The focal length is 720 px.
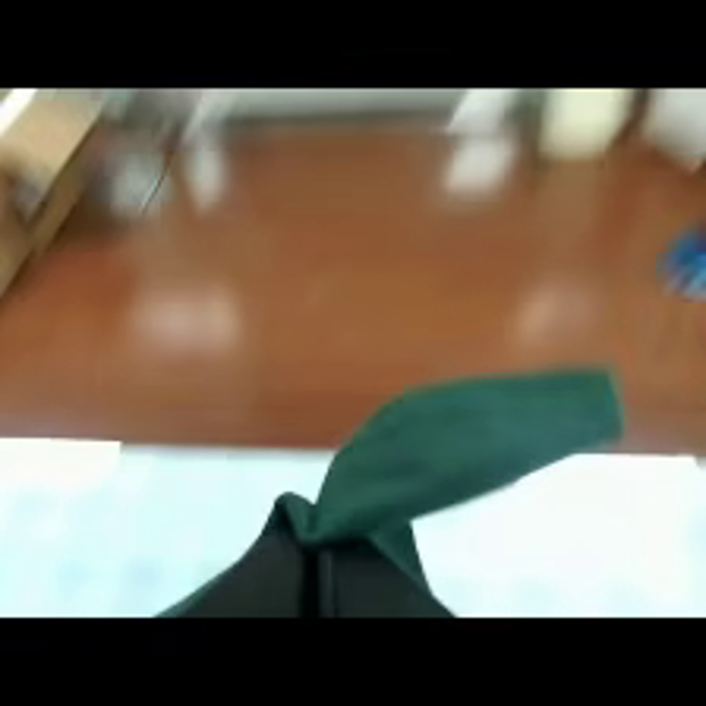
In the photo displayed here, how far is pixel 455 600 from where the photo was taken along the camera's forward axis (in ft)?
2.310

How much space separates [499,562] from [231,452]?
0.332 metres

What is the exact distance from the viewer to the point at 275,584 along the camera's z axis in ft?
0.480

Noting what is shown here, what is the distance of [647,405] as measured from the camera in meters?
0.868

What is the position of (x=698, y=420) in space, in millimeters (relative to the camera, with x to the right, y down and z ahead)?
(456, 32, 846)

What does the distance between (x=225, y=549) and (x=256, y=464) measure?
0.115m

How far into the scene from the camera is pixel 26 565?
2.566 feet

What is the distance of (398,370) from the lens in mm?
950

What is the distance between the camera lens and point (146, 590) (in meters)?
0.748

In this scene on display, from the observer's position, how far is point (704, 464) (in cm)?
79.2

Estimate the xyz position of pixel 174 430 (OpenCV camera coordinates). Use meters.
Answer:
(-0.167, 0.047, 0.917)

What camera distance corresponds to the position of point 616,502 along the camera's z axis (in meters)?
0.763

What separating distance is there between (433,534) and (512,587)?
9.4 centimetres

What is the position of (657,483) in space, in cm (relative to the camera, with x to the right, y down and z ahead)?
(37.5, 9.7, 77.6)

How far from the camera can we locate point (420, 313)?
102.2cm

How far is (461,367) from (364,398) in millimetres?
137

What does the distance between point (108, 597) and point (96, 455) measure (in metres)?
0.196

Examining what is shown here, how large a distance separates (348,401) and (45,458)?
1.245 ft
